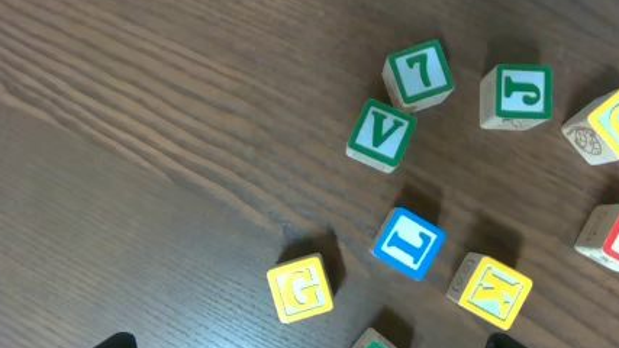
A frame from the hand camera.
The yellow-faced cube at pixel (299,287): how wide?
3.1 cm
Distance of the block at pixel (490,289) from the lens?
24.9 cm
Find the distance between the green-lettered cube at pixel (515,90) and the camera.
25.4 cm
